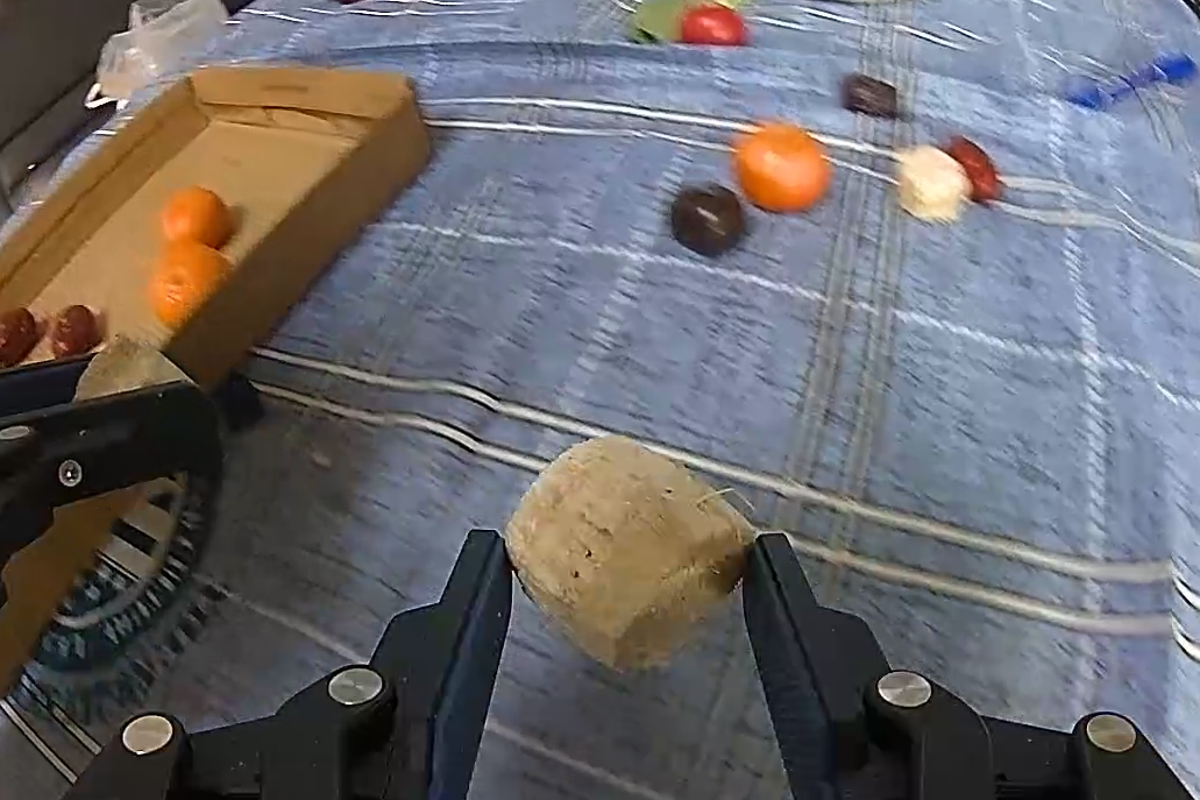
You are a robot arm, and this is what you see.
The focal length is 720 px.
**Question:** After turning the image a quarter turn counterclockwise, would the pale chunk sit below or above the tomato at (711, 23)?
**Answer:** above

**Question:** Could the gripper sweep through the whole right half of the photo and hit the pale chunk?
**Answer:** yes

